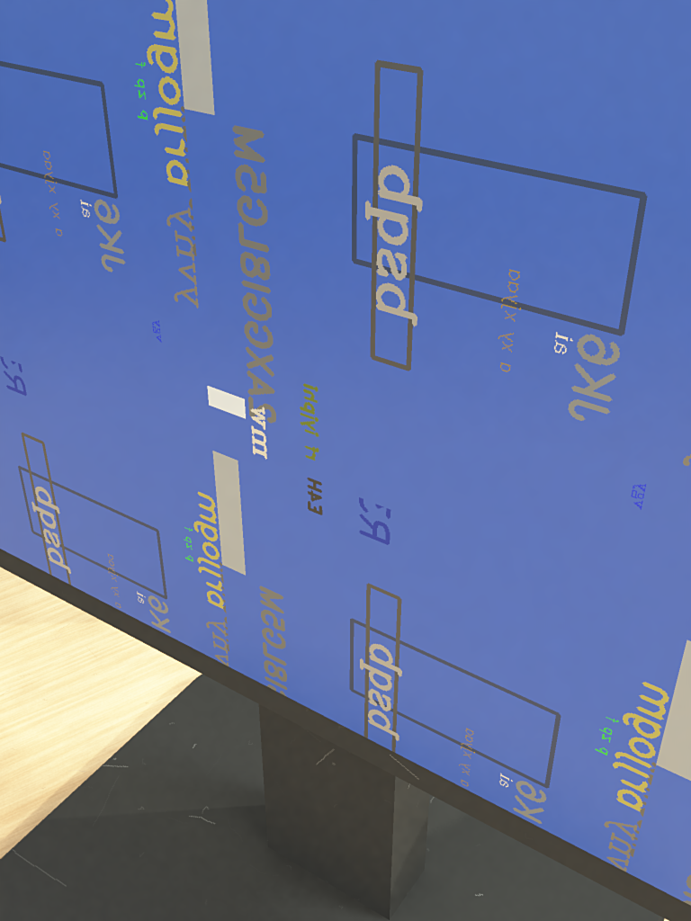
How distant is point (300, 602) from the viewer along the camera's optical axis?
306mm

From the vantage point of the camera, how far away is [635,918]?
38.2cm

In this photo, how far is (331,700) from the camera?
1.050 feet

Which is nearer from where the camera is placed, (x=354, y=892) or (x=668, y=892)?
(x=668, y=892)

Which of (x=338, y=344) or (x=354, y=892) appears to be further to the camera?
(x=354, y=892)

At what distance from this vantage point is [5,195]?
0.294 metres

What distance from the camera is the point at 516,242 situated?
21.1 cm

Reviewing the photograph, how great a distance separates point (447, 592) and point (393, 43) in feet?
0.434

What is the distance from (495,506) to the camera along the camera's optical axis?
247mm

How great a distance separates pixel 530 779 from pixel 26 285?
199 millimetres

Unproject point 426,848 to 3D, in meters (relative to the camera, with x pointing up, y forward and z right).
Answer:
(-0.149, 0.406, 0.031)

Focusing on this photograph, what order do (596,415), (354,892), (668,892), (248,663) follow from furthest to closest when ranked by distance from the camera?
(354,892)
(248,663)
(668,892)
(596,415)

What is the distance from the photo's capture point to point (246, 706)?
1.528ft

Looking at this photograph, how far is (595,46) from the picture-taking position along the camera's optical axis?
0.184 metres

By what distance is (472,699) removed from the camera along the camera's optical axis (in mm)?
283

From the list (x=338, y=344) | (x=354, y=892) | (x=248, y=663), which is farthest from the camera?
(x=354, y=892)

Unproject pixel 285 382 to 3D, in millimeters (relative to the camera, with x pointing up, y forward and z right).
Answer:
(20, 267, -15)

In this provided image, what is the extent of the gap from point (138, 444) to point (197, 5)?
131 millimetres

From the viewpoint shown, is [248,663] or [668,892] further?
[248,663]

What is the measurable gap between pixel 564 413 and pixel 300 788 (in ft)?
0.673

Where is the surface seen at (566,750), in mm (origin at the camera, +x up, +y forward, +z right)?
(-75, 272, 57)

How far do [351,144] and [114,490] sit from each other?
153 millimetres

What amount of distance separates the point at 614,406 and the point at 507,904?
243 mm
